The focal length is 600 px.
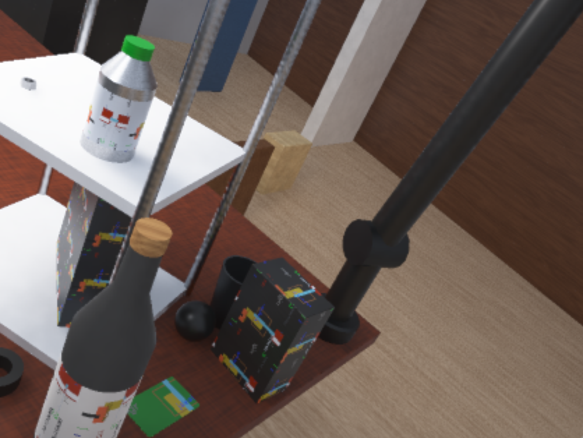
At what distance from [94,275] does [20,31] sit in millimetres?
1046

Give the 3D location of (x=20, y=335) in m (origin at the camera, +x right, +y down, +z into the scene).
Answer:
(-0.320, 0.137, 0.702)

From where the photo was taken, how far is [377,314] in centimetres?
254.6

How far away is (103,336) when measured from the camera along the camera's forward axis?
496 mm

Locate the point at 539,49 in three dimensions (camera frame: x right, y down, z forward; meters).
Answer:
(0.291, -0.199, 0.713)

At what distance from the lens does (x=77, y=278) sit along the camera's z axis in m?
0.703

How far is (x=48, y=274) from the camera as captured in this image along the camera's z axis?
31.72 inches

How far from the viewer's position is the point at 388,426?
2.004 m

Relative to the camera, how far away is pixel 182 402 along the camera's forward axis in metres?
0.740

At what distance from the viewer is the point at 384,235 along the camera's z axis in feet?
2.896

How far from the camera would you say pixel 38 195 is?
93.9 cm
